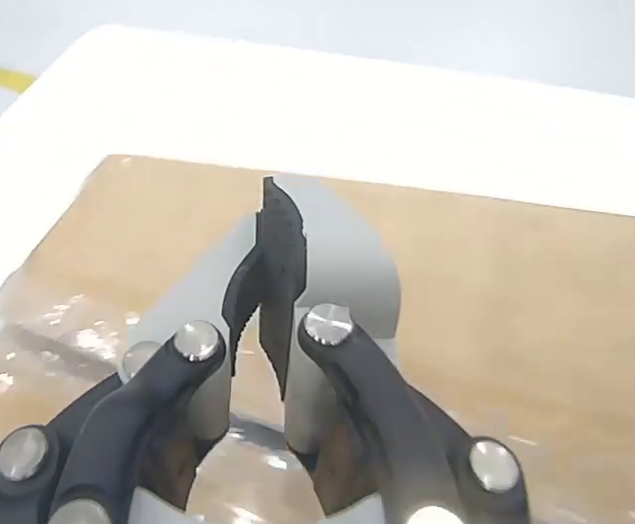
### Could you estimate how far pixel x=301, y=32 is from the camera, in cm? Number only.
149.3

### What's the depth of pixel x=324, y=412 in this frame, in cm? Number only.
9.0

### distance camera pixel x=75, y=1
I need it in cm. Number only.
194.5

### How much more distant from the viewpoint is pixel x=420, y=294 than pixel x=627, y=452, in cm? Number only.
3.7

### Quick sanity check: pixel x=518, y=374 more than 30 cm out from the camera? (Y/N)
N

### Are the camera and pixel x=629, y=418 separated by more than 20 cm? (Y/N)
N

